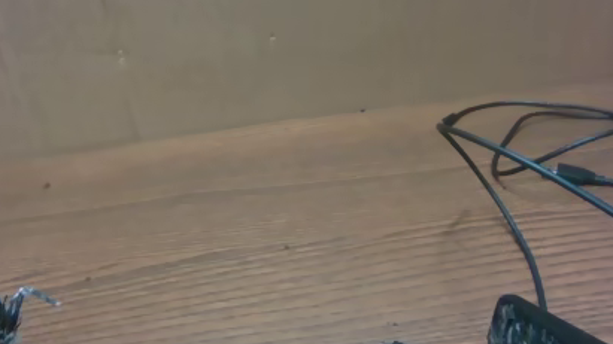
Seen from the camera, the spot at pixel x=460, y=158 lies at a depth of 51 centimetres.
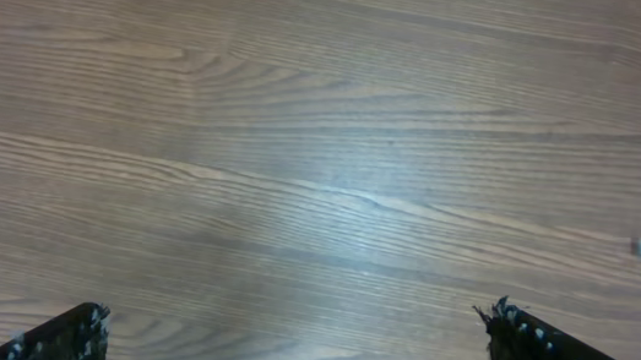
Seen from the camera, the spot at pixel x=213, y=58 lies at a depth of 43 centimetres.
